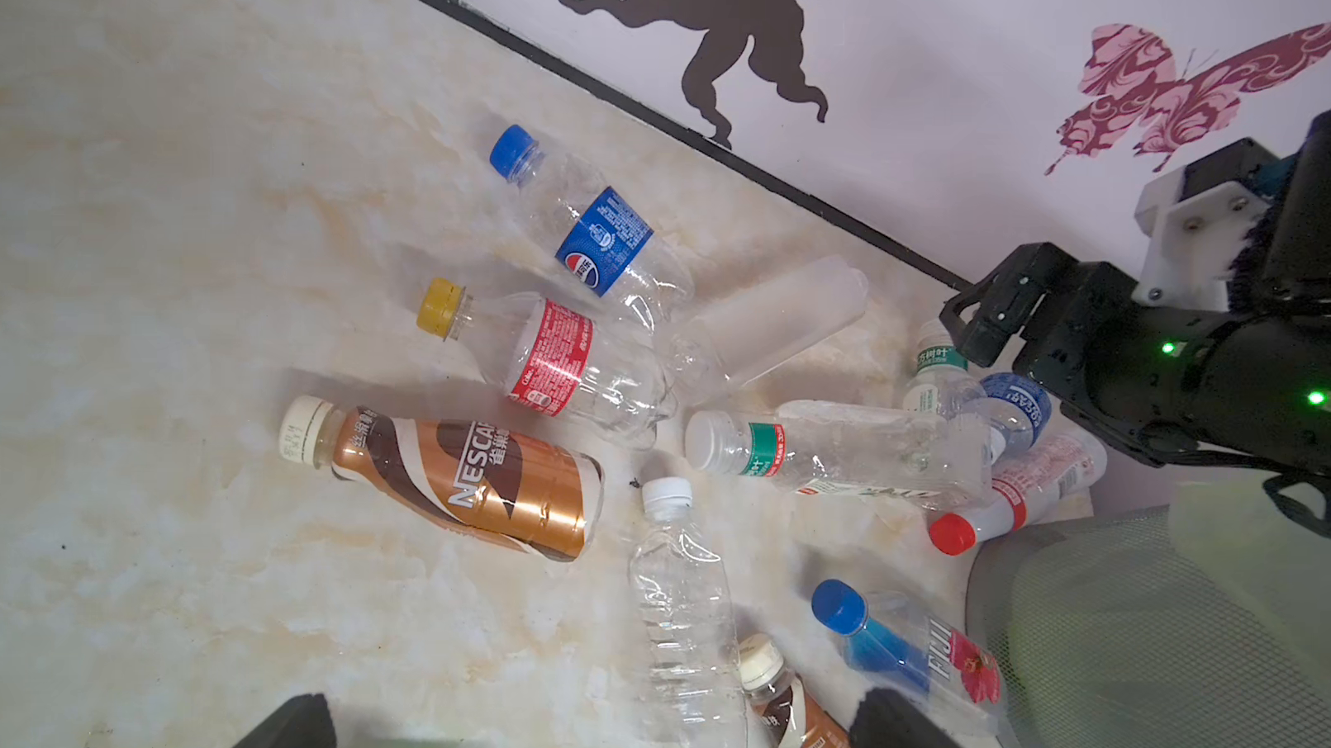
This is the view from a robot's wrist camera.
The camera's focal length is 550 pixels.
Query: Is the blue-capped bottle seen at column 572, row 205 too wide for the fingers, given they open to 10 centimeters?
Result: No.
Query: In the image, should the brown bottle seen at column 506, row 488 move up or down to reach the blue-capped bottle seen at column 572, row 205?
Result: up
